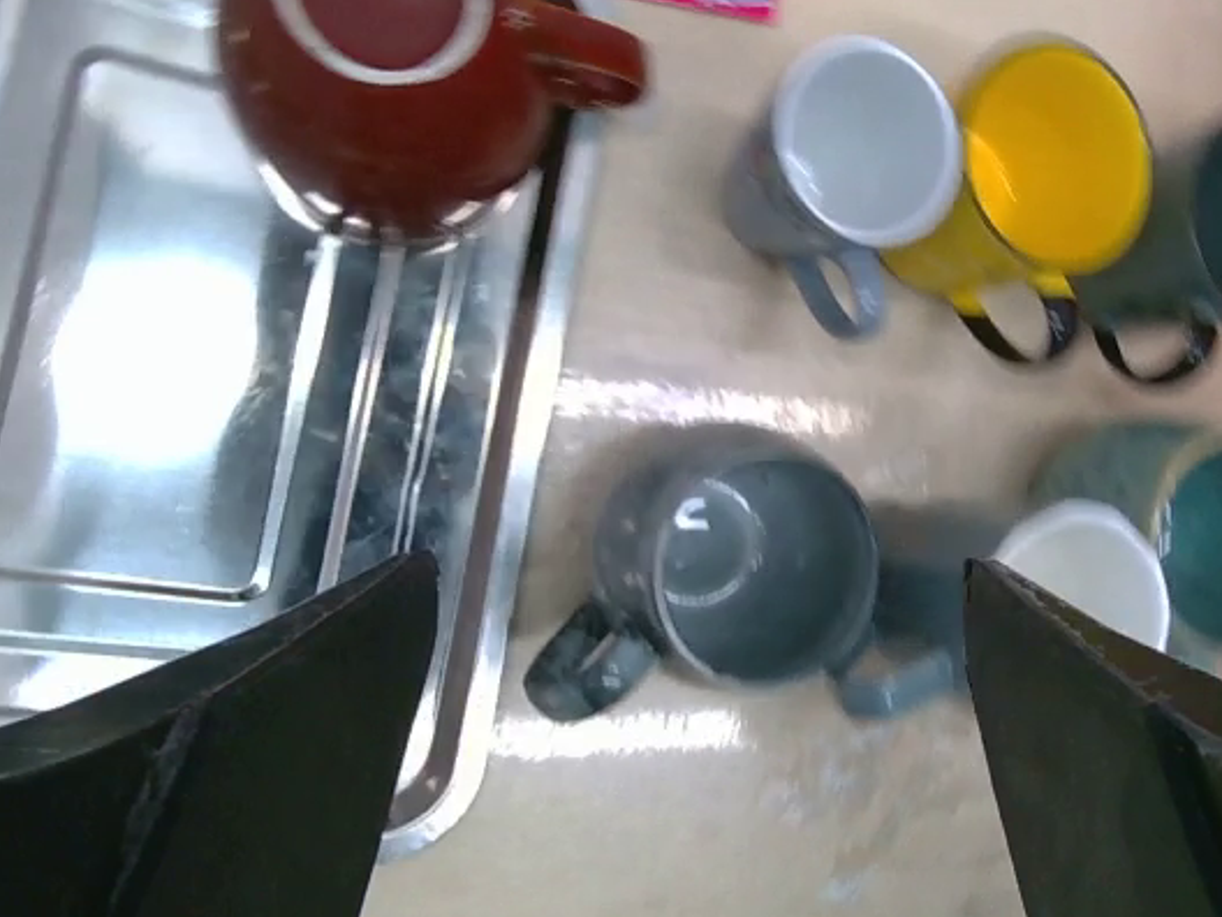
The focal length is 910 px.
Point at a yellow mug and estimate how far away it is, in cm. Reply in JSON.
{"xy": [1051, 202], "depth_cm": 38.6}
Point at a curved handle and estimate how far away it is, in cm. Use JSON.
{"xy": [589, 665], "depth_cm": 28.2}
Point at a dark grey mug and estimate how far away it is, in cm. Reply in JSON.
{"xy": [734, 545], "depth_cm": 37.4}
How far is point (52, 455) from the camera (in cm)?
29.4
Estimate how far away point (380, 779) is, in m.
0.124
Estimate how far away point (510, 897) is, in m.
0.346
